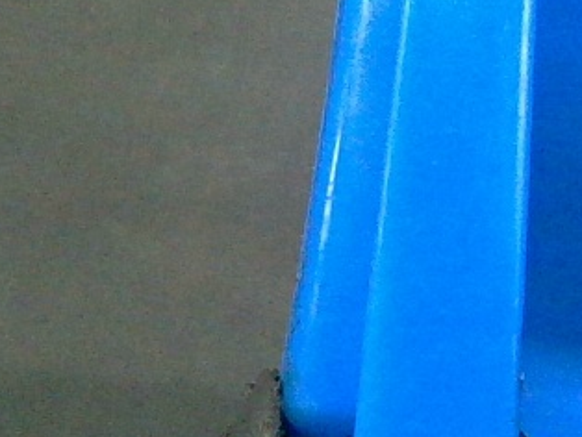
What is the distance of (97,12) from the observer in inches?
29.08

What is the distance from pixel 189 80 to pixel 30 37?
16.5cm

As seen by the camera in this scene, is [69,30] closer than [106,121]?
No

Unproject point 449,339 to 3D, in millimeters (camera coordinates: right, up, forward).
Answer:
(15, -11, 69)

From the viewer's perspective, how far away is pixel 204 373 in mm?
443

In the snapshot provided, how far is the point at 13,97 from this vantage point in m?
0.652

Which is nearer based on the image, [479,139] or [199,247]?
[479,139]

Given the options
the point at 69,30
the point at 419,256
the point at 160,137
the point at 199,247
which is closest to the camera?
the point at 419,256

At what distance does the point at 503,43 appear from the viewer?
0.267 ft

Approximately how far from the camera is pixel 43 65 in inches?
26.99

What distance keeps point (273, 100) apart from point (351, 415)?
61.5 centimetres

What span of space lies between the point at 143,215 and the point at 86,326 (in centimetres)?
11.0

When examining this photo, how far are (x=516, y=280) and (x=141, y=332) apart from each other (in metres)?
0.415

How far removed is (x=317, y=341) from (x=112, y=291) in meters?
0.434

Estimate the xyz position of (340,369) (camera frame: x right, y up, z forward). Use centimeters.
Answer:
(0.5, -1.5, 7.3)

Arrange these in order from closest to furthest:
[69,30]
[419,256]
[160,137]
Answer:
[419,256] < [160,137] < [69,30]

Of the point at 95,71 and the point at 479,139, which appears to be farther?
the point at 95,71

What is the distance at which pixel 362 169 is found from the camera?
79 millimetres

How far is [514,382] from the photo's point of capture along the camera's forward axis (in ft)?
0.220

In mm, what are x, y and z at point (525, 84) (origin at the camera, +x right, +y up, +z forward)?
(25, 14, 79)

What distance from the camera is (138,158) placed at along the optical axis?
1.986 feet

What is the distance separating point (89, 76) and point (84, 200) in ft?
0.539

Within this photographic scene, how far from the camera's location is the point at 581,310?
25.1 cm
